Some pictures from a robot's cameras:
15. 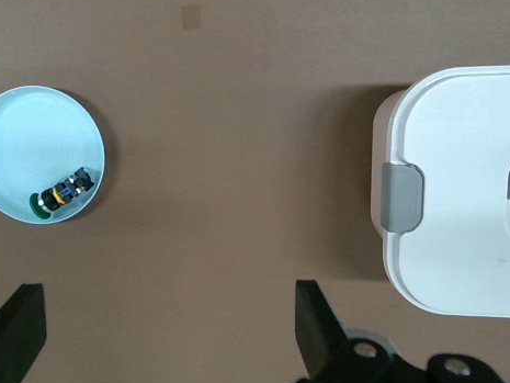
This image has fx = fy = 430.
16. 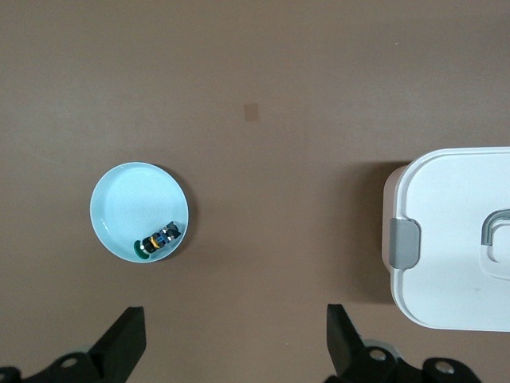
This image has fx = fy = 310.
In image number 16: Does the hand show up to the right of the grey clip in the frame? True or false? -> false
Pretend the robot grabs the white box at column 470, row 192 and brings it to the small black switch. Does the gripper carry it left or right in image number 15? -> left
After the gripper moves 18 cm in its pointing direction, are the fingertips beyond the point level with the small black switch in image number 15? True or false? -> false
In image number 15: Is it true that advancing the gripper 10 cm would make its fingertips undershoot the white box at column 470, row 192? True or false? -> true
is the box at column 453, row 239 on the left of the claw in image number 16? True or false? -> false
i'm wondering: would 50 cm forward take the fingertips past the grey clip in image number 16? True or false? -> true
